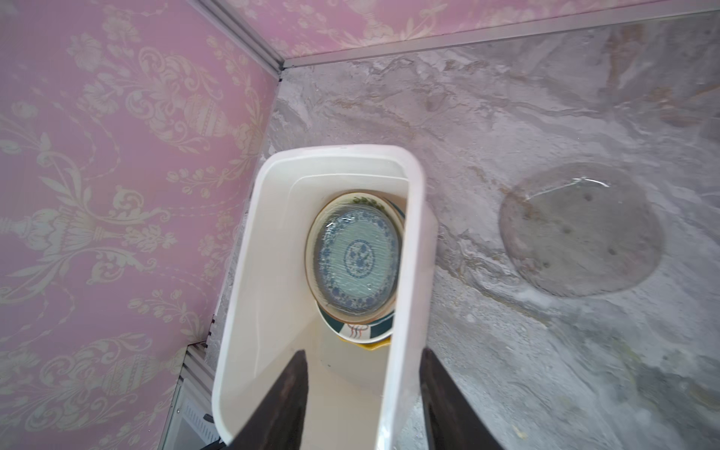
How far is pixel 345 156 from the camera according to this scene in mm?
277

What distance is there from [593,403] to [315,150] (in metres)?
0.408

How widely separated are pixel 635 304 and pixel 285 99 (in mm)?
700

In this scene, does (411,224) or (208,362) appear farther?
(208,362)

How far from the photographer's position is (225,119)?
2.028ft

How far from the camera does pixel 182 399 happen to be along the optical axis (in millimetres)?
613

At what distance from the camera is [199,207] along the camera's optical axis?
606 mm

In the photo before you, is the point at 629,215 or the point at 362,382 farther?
the point at 362,382

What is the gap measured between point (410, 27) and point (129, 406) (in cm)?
94.8

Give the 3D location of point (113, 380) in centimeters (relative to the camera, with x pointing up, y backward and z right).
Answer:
(-31.3, -52.6, -51.9)

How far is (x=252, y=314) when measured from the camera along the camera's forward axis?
1.120ft

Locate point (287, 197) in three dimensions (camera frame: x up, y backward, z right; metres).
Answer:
(0.031, -0.372, -0.110)

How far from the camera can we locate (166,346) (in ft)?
1.976

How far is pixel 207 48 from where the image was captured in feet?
1.828

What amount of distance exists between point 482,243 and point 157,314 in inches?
27.23

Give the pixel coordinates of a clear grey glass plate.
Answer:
(580, 230)

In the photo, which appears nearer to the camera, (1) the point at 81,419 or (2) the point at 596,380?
(2) the point at 596,380

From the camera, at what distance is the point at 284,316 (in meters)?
0.388
